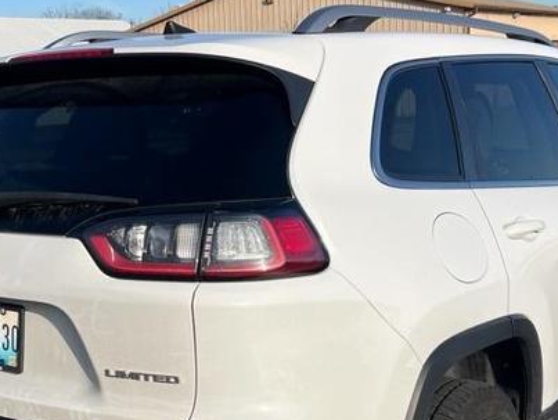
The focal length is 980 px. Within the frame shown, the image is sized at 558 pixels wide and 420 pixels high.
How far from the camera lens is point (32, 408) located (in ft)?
7.96

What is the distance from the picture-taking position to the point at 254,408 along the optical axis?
86.2 inches

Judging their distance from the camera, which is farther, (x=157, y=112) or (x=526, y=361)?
(x=526, y=361)

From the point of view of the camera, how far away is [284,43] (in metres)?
2.64

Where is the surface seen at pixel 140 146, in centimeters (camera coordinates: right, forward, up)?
(-35, 249, 16)

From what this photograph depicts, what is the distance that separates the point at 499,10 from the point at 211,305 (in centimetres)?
4092

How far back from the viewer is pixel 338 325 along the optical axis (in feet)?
7.47

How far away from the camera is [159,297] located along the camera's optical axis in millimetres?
2208

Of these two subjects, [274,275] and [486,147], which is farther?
[486,147]

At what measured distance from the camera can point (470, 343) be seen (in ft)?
8.75

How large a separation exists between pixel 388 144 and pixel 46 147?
0.94m

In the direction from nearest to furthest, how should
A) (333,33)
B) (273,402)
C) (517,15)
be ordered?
(273,402) < (333,33) < (517,15)

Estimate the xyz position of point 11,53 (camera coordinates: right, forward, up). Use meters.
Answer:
(-0.84, 3.06, 0.49)

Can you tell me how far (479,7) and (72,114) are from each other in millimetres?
38795

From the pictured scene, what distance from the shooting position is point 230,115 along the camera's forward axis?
249 cm

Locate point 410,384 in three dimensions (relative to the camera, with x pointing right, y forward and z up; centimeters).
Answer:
(33, 245, -44)

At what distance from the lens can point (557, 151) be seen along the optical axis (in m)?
3.65

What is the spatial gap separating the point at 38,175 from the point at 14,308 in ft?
1.21

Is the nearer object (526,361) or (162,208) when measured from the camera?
(162,208)

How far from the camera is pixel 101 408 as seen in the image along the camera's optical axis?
2.31 metres

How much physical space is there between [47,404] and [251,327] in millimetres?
608

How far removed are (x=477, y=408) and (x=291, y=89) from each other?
3.31 ft

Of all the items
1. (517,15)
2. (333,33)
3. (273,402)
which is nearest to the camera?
(273,402)
